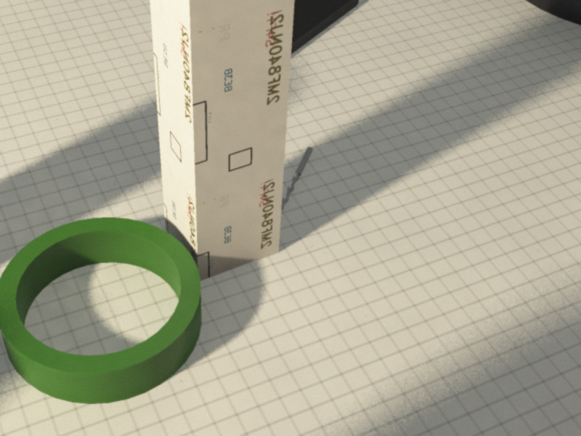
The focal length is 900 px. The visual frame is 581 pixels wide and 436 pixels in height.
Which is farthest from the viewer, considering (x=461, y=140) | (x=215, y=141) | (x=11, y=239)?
(x=461, y=140)

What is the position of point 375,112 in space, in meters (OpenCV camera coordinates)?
(0.053, -0.066, 0.563)

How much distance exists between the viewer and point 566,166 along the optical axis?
1.761 ft

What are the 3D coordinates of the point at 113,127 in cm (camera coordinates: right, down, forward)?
(-10.6, -5.4, 54.0)

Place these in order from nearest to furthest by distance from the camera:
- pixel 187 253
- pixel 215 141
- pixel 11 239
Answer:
pixel 215 141
pixel 187 253
pixel 11 239

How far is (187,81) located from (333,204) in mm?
155

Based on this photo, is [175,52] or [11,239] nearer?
[175,52]

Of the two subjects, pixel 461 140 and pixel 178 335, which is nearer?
pixel 178 335

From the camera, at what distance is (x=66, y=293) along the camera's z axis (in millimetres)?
449

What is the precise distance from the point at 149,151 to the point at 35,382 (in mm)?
170

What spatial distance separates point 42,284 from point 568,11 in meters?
0.415

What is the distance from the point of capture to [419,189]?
1.693ft

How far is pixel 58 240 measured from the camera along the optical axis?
441 mm

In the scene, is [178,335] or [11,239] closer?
[178,335]

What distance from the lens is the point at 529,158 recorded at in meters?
0.541

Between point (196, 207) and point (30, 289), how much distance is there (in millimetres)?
93

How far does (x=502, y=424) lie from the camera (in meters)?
0.409

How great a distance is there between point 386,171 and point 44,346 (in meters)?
0.225

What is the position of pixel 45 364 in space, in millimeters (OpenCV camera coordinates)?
(-106, 64, 390)

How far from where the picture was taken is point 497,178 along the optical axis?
1.726ft

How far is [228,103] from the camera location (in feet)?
1.268

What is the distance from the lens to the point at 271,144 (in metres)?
0.417

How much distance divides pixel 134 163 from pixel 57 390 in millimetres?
161
